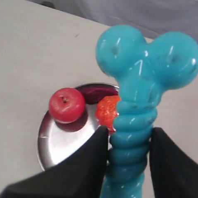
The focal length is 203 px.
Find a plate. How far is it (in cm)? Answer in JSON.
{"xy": [62, 142], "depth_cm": 47.8}
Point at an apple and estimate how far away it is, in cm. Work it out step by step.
Position in the image: (66, 105)
Endpoints: (67, 87), (67, 123)
Apparent size = 123 − 87 = 36 px
Real size ≈ 8.1 cm
Depth = focal length × real size ÷ apparent size = 203 × 8.1 ÷ 36 = 45.7 cm
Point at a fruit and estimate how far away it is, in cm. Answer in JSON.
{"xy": [106, 112], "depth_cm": 45.7}
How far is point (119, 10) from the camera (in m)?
1.06
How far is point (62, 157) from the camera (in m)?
0.46
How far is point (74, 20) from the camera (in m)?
0.66
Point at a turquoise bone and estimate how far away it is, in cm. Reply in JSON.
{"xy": [135, 115], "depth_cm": 11.0}
